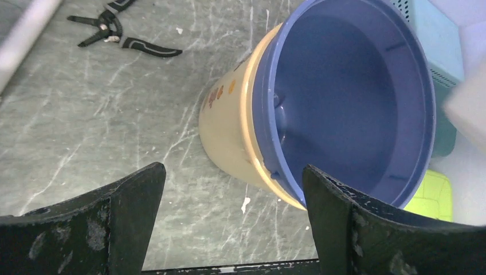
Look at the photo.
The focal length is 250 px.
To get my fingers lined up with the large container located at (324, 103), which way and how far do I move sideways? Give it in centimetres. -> 14.7 centimetres to the right
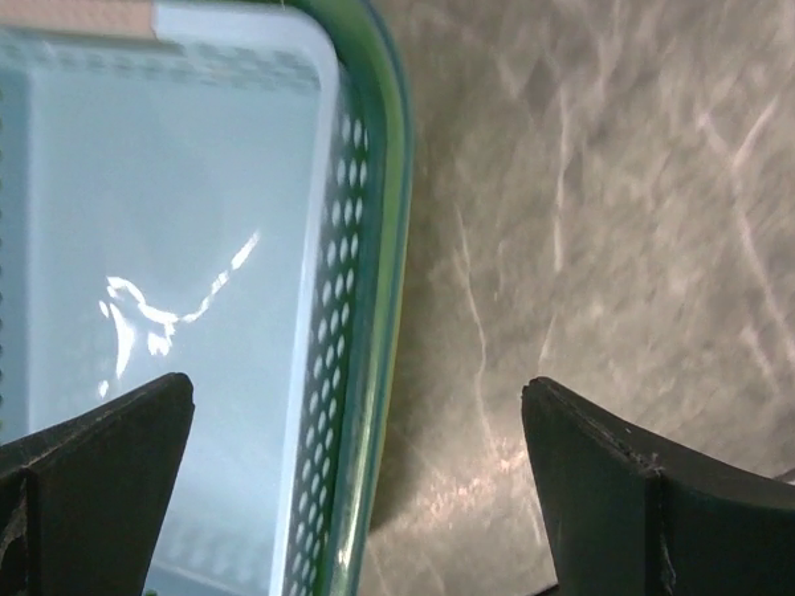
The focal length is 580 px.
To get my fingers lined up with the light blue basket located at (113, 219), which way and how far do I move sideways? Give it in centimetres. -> 13.4 centimetres to the left
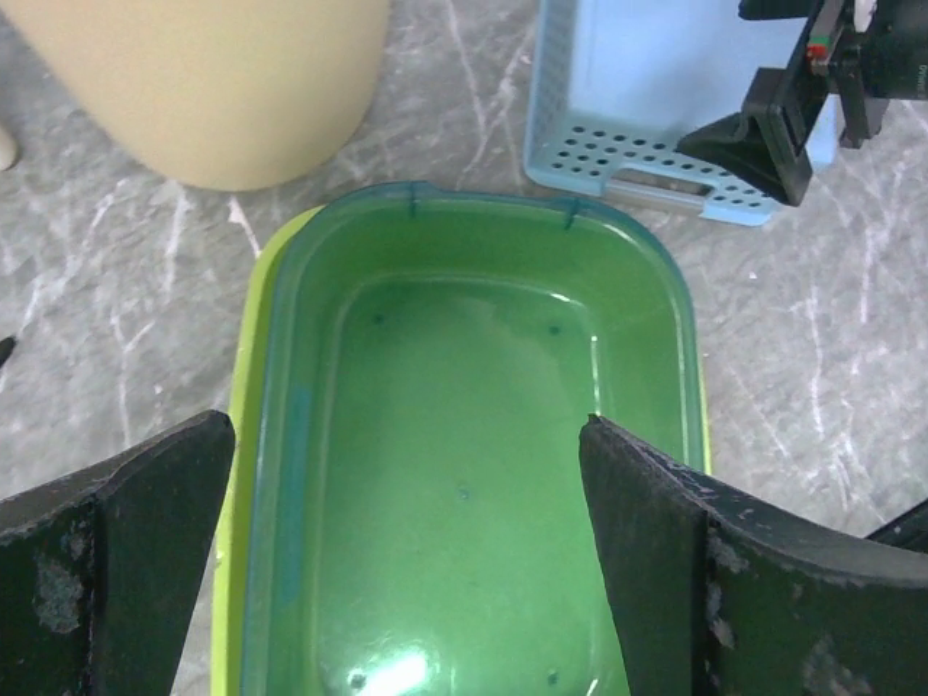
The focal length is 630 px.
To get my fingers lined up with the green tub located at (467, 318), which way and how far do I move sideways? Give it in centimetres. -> 3.2 centimetres to the right
